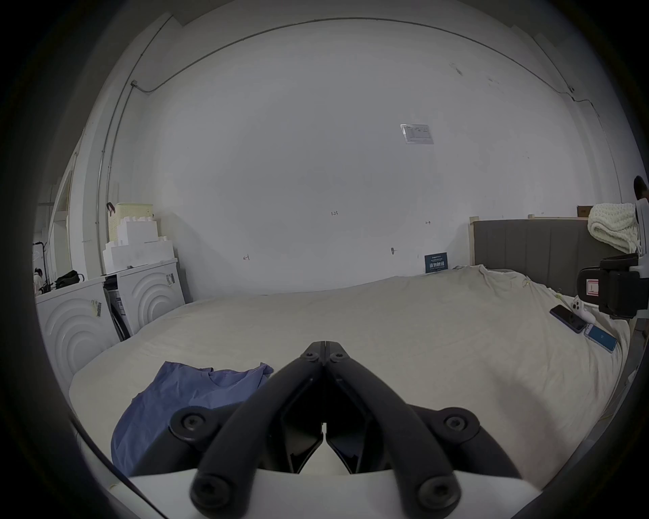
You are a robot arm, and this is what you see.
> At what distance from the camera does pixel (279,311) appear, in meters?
0.861 meters.
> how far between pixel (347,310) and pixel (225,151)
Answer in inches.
54.2 inches.
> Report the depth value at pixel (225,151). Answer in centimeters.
116.3 centimeters.
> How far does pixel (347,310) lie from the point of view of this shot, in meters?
0.784 meters.
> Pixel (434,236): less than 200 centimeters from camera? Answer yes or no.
Yes.
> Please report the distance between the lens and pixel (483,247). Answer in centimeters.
91.5 centimeters.
